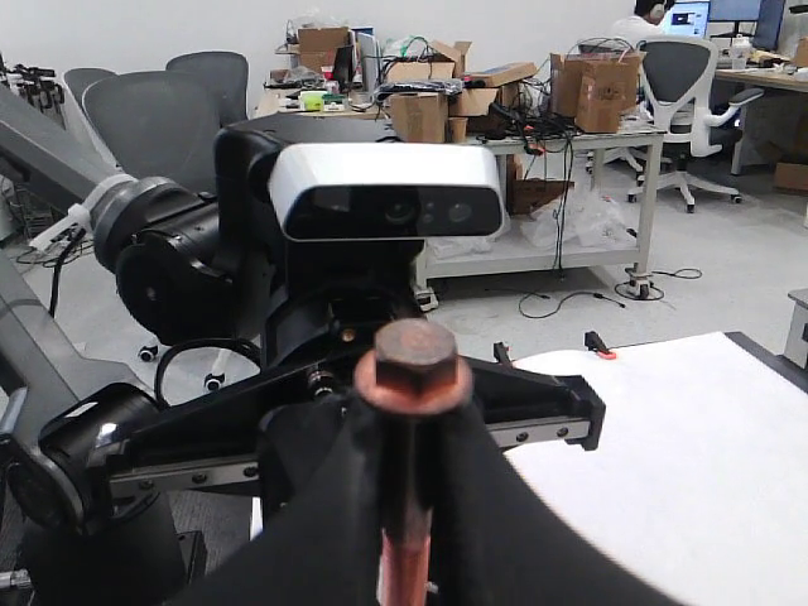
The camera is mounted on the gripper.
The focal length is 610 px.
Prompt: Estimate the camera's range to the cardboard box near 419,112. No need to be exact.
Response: I'd estimate 237 centimeters.

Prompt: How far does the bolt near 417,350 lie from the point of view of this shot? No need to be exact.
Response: Depth: 10 centimeters.

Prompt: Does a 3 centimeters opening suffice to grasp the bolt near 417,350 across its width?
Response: yes

